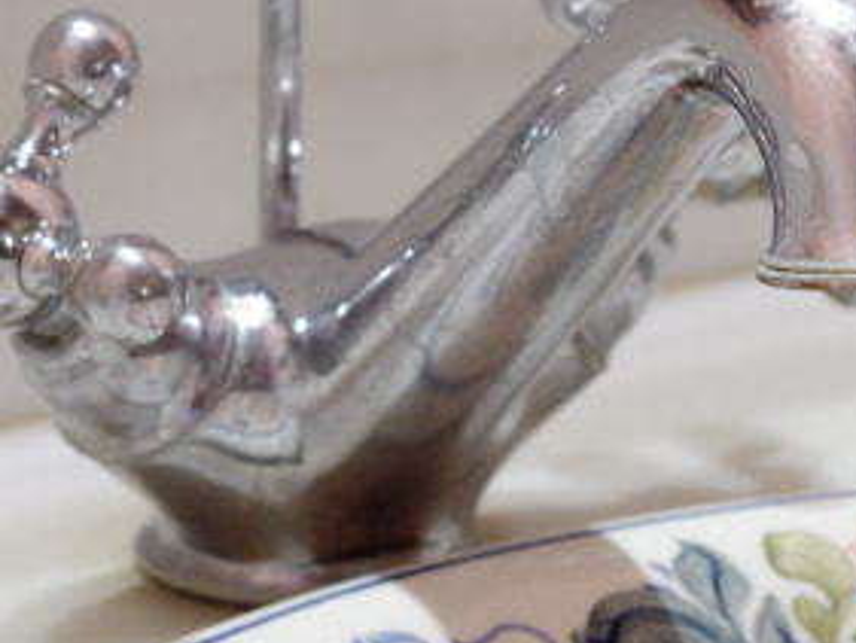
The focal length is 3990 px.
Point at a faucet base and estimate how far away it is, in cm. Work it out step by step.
Position in the image: (272, 571)
Edge pixels: (138, 568), (476, 543)
Apparent size = √((476 − 138)² + (568 − 543)²) = 339 px
Real size ≈ 5.0 cm
Depth = focal length × real size / apparent size = 3990 × 5.0 / 339 = 58.8 cm
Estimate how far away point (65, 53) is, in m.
0.548
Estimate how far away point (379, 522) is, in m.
0.587
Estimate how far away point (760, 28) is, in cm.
49.5
